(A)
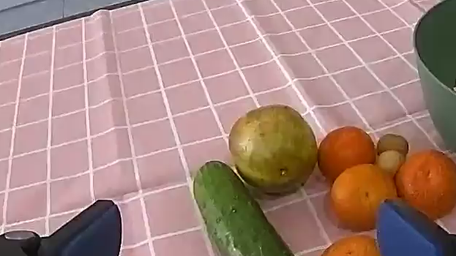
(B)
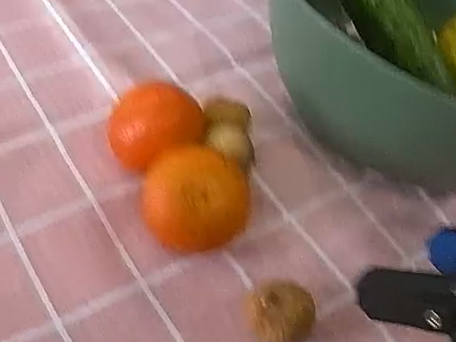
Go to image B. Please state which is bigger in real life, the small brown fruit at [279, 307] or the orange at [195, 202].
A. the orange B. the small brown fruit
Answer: A.
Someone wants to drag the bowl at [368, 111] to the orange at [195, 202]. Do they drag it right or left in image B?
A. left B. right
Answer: A.
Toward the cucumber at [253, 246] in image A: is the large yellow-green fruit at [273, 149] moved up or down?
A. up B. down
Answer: B.
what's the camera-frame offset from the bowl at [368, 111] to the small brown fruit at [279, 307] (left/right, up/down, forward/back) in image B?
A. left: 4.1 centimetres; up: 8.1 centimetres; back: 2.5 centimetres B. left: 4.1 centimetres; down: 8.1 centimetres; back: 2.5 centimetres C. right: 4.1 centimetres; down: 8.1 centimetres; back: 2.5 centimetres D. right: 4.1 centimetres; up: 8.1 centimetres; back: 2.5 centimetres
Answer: B.
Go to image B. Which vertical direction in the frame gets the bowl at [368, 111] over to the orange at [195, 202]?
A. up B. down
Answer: B.
